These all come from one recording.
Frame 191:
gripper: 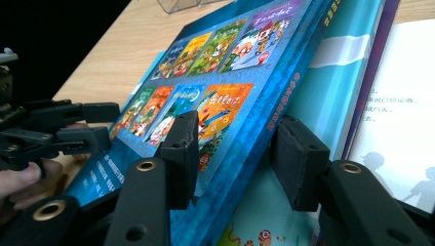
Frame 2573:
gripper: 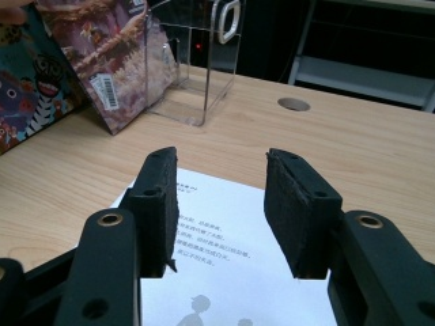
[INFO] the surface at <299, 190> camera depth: 0.08 m.
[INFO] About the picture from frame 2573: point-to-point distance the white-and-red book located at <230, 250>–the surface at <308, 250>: 0.10 m.
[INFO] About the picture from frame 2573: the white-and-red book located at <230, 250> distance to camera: 0.17 m.
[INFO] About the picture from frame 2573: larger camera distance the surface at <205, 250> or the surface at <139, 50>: The surface at <139, 50>.
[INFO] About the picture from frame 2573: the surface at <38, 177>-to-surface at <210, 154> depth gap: 0.06 m.
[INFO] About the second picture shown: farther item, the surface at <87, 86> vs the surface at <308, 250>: The surface at <87, 86>.
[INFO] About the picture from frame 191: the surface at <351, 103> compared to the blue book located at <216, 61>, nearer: The surface at <351, 103>.
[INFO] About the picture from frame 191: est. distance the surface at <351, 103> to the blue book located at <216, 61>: 0.09 m.
